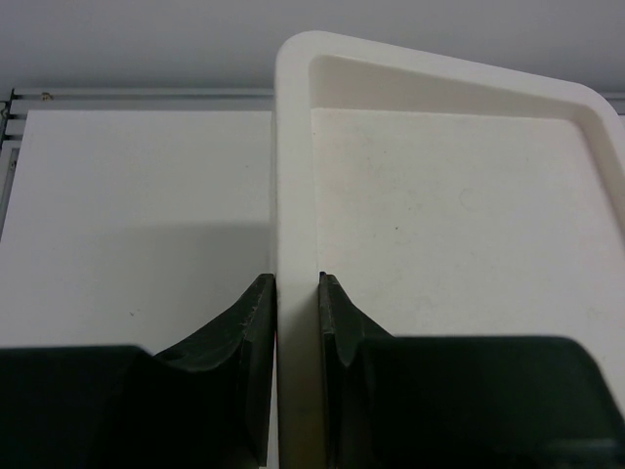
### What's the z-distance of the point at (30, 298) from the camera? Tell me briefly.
Maybe 0.367 metres.

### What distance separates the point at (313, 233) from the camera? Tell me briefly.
The camera is 0.131 metres from the point at (313, 233).

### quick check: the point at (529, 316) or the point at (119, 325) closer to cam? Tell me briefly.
The point at (529, 316), it seems.

